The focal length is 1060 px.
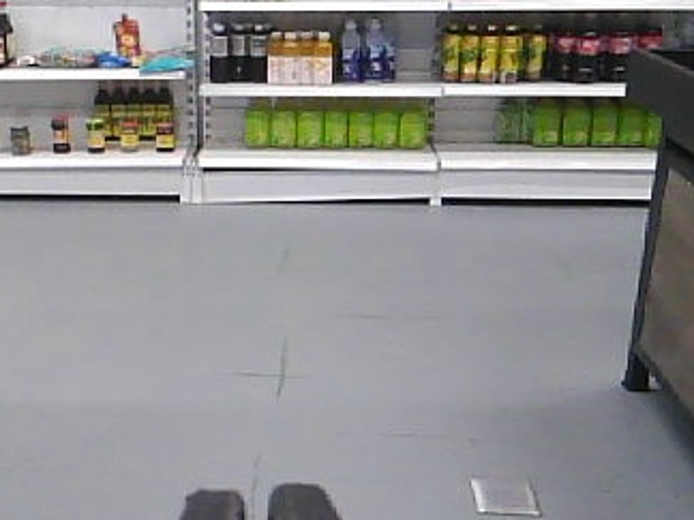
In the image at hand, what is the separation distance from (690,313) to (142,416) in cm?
112.1

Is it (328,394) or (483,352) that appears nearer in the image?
(328,394)

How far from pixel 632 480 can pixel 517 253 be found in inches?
55.40

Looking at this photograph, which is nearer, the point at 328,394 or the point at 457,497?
the point at 457,497

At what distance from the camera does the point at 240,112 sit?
13.426 feet

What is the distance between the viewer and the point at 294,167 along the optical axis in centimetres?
387.5

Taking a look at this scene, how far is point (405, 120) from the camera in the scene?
4016mm

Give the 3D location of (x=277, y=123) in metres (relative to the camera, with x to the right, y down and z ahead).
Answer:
(-0.265, -0.516, 3.996)

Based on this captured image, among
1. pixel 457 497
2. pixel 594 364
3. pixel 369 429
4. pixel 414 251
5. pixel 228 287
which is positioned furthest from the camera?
pixel 414 251

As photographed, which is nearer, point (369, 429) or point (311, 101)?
point (369, 429)

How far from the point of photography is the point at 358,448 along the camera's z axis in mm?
2142

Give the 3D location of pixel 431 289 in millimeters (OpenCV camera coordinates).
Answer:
(238, 87, 3058)

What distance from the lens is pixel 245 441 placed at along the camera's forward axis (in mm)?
2142

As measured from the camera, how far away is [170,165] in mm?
3857

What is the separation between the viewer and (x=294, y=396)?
235.8 centimetres

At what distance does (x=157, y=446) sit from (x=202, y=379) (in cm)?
33.0

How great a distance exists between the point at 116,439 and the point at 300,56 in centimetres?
205.8

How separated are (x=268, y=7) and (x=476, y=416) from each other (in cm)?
200.4

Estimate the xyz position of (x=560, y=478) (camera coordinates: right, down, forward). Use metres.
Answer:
(0.404, 0.420, 2.064)

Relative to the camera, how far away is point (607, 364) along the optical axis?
8.480 ft

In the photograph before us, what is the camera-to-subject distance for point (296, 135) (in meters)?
4.017

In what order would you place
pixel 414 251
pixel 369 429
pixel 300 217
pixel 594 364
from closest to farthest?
1. pixel 369 429
2. pixel 594 364
3. pixel 414 251
4. pixel 300 217

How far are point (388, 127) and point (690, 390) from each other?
2142 millimetres
